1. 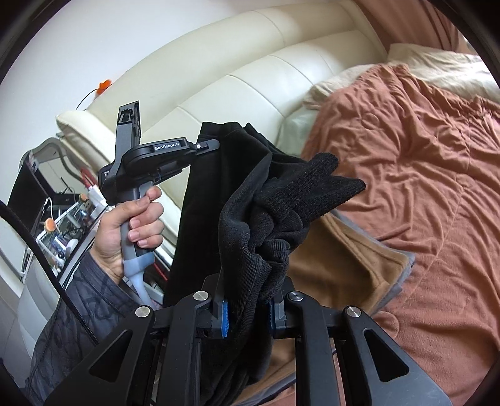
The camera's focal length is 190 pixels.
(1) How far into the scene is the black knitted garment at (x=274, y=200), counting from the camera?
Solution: 0.093 m
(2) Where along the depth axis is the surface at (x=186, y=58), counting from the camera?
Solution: 0.594 m
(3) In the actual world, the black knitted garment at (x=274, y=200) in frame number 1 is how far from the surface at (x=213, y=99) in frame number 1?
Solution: 0.715 m
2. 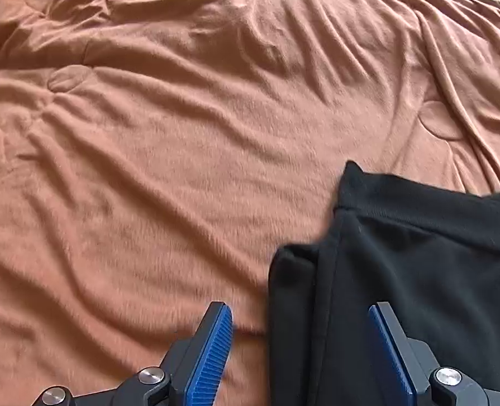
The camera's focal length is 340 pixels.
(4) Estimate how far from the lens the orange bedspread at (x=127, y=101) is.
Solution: 0.290 m
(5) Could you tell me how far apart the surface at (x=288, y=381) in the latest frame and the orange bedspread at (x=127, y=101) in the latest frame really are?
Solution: 0.261 m
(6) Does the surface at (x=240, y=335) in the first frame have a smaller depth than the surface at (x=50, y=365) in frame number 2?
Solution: yes
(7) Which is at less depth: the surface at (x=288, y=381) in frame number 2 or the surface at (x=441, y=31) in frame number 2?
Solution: the surface at (x=288, y=381) in frame number 2
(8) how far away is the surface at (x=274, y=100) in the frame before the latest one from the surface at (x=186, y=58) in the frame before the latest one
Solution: 0.406 m
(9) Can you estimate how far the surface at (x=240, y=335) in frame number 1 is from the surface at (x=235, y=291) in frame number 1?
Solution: 0.024 m
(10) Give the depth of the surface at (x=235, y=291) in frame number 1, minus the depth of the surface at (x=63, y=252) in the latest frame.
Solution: -0.128 m
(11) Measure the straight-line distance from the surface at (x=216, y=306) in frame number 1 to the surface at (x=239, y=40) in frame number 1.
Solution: 0.956 m
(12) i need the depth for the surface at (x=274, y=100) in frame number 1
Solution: 0.719 m
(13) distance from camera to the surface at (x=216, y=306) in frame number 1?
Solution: 0.076 m
